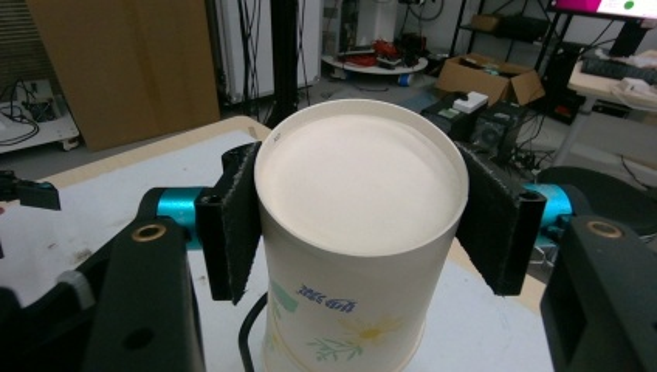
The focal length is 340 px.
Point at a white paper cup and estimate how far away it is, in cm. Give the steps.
Position in the image: (361, 174)
Endpoints: (264, 235), (453, 235)
Size in the image = 453 − 264 = 189 px
Actual size ≈ 4.7 cm
Depth = focal length × actual size ÷ size in the image = 340 × 4.7 ÷ 189 = 8.5 cm
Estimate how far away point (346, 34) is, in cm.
312.5
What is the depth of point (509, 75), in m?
2.469
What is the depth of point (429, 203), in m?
0.086
